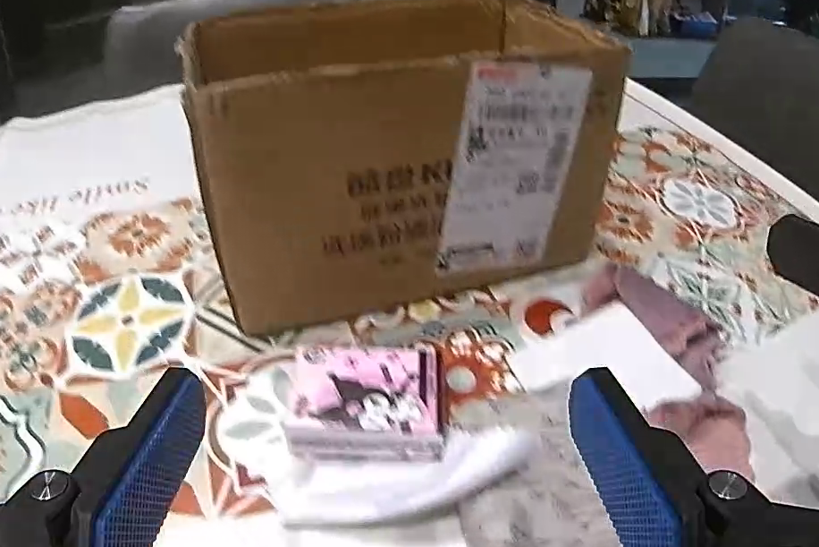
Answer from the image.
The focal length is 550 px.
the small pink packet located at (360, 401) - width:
6.7 cm
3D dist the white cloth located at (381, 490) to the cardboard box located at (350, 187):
14.3 cm
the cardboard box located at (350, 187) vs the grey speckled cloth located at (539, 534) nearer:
the grey speckled cloth
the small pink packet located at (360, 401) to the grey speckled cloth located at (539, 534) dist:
9.8 cm
